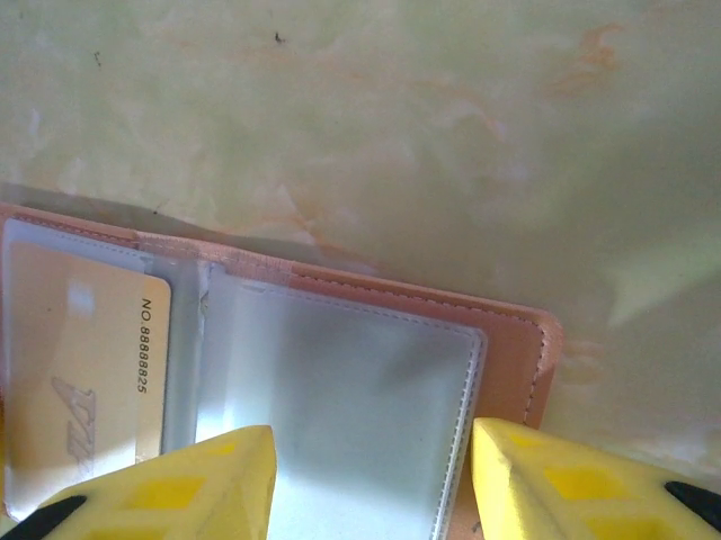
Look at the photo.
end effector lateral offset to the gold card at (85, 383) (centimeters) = 7.8 to the left
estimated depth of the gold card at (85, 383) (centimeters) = 11.9
